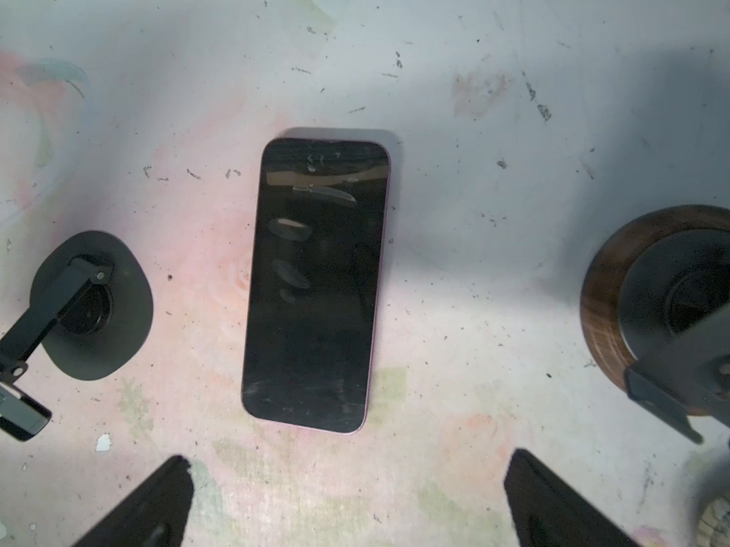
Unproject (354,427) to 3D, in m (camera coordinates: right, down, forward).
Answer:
(-0.006, 0.077, 0.174)

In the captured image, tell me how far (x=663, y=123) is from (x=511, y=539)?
0.212m

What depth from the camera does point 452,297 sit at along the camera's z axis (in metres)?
0.180

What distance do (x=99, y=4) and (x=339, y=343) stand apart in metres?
0.248

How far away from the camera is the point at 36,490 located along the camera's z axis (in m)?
0.193

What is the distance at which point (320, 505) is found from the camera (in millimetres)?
181

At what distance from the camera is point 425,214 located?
182mm

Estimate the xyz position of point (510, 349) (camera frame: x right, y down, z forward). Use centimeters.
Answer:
(7.5, 3.8, 17.7)

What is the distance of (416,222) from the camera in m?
0.182

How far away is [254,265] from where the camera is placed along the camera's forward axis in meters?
0.179

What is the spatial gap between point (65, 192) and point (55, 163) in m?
0.020

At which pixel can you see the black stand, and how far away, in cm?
[91, 305], 18.6 cm

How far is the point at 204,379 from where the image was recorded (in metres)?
0.188

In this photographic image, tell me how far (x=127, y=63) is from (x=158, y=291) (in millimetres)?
134

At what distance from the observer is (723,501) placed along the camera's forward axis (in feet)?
0.513

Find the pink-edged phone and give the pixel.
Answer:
(317, 284)
